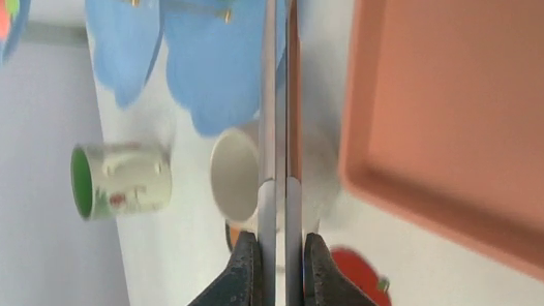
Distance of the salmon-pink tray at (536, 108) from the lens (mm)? About 238 millimeters.
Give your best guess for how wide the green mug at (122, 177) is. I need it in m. Around 0.10 meters across.
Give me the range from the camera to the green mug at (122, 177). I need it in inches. Somewhere near 23 inches.
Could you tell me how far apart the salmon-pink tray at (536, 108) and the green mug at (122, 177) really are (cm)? I'd say 50 centimeters.
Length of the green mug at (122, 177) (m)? Around 0.15 meters, longest side.
